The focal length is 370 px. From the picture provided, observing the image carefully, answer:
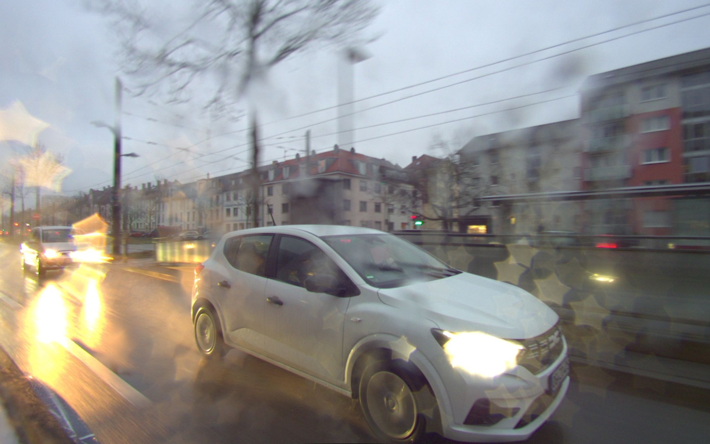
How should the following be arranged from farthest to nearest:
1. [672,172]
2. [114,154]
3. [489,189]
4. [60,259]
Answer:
[489,189], [672,172], [114,154], [60,259]

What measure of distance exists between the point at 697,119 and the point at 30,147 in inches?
2327

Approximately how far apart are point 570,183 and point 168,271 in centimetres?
4165

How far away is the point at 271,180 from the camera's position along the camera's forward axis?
6409 cm

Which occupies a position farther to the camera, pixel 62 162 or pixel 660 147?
pixel 62 162

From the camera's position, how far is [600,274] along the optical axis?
4147 millimetres

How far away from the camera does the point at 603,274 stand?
4116mm

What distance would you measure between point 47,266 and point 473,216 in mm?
39353

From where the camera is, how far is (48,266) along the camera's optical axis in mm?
12793

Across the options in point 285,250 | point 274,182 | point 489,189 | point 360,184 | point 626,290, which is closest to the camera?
point 285,250

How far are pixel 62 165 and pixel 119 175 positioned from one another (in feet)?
88.5

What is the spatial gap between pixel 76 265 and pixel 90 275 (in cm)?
213

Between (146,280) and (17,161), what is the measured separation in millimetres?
36802

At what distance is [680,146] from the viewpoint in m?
30.0

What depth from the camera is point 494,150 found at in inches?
1802

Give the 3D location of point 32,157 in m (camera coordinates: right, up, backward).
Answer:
(-30.97, 6.03, -36.06)

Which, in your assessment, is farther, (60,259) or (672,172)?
(672,172)

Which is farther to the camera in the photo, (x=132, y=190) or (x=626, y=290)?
(x=132, y=190)

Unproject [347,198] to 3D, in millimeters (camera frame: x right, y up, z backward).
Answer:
(-48, 416, -7112)

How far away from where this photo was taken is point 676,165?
98.8ft

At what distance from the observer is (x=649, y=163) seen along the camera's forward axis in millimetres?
31297

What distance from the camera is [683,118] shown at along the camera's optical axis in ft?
98.3

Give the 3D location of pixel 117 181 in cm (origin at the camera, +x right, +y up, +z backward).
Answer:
(-1101, 180, -1747)
